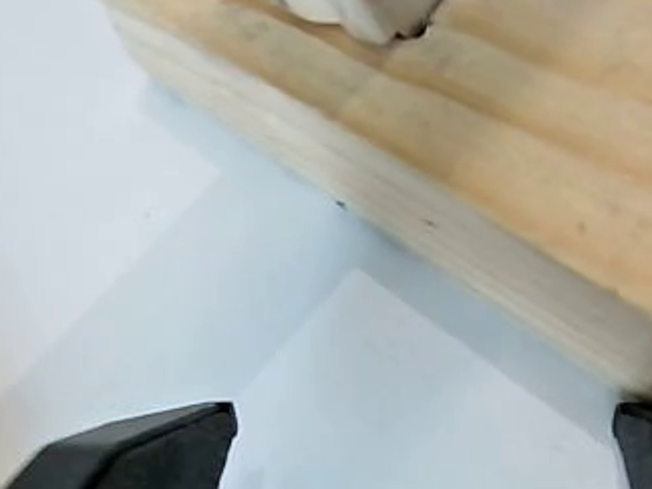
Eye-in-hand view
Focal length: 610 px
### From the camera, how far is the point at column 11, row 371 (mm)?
From where the picture was taken, the point at column 11, row 371 is about 136 millimetres away.

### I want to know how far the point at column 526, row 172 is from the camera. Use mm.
The estimated depth of the point at column 526, row 172 from the camera is 83 millimetres.

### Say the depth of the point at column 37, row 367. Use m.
The estimated depth of the point at column 37, row 367 from the camera is 0.135 metres.

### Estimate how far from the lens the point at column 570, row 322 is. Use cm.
The z-distance from the camera to the point at column 570, row 322 is 8.7 centimetres.

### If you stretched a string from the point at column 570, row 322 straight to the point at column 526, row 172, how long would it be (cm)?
Measured in 3D, the distance from the point at column 570, row 322 to the point at column 526, row 172 is 2.3 centimetres.

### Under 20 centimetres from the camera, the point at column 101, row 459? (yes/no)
Yes.

